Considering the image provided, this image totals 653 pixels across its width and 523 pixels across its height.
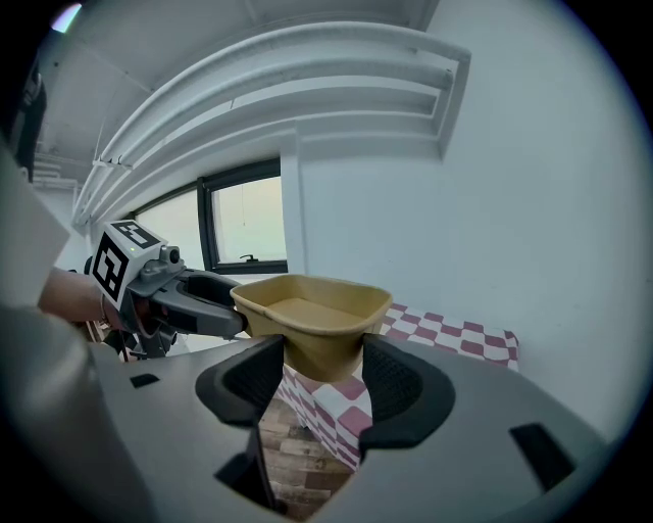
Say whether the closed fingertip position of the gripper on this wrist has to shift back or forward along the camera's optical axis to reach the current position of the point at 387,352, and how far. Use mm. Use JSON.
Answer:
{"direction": "back", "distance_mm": 41}

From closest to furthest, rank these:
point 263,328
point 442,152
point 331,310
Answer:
1. point 263,328
2. point 331,310
3. point 442,152

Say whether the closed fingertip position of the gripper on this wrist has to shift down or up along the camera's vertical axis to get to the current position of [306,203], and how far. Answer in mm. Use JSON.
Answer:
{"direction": "up", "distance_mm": 388}

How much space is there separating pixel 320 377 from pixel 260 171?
1.388m

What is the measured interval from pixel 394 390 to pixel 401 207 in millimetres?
990

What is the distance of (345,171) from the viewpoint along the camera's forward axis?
857 mm

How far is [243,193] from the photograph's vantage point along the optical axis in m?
1.193

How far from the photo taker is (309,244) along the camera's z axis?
3.111 ft

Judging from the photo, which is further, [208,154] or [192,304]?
[208,154]

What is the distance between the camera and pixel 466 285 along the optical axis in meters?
0.686

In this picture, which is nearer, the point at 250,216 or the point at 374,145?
the point at 374,145

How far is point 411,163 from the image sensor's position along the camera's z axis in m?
0.813

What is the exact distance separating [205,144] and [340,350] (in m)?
1.536

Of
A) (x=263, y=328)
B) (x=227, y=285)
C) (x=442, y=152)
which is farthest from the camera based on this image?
(x=442, y=152)

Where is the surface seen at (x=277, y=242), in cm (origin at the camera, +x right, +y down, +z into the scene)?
(-41.1, -13.5, 125.8)

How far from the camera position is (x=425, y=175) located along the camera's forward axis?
815mm

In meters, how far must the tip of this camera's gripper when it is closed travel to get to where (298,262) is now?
0.838

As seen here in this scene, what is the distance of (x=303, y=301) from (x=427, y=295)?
1068 mm

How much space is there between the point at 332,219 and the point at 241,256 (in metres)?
0.938

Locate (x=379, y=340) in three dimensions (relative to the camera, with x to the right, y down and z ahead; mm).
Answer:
(30, 47, 79)

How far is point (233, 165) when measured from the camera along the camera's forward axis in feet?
3.564

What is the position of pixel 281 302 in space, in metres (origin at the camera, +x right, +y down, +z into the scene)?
(-0.054, 0.053, 0.177)

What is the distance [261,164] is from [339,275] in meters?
1.074

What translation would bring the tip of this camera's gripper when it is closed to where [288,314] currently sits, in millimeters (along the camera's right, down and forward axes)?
(-33, 5, 48)

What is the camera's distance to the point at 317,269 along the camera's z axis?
3.182 ft

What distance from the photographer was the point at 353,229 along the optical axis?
0.912 m
